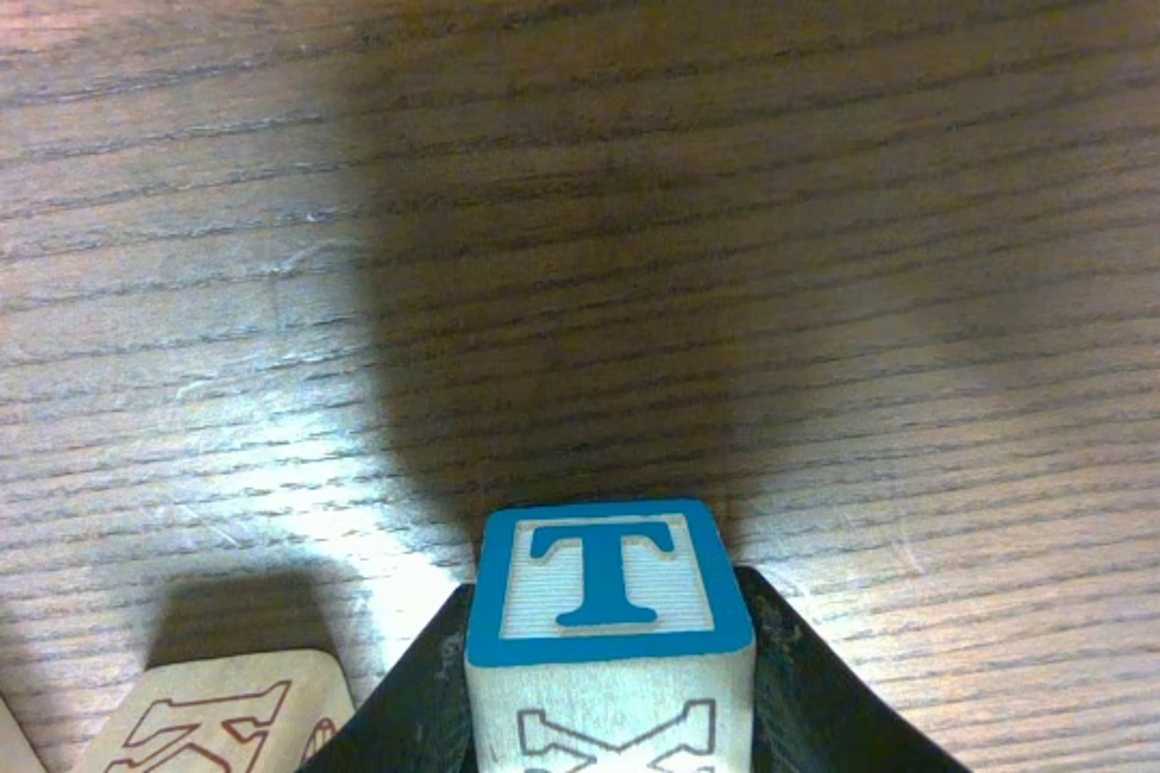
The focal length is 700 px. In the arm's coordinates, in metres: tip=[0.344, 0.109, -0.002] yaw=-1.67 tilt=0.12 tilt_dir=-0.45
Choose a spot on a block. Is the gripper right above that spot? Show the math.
Block: at (609, 664)
Spot straight below the gripper: (587, 600)
Offset right in the image ≈ 0.001 m
Offset up in the image ≈ 0.015 m (measured in the arm's xy plane; from this camera angle, the point appears below the landing spot)
Image right, in the arm's axes = (cos(yaw), sin(yaw)) = (cos(-1.67), sin(-1.67)) = (-0.099, -0.995)
Image up, in the arm's axes = (-sin(yaw), cos(yaw)) = (0.995, -0.099)
Move = offset right * image right + offset up * image up = 0.001 * (-0.099, -0.995) + 0.015 * (0.995, -0.099) = (0.015, -0.002) m
Target = tip + move = (0.344, 0.109) + (0.015, -0.002) = (0.359, 0.107) m
Distance to move = sqrt(0.015^2 + (-0.002)^2) = 0.015 m
Lined up (within 0.02 m)? 0.015 < 0.02, so yes
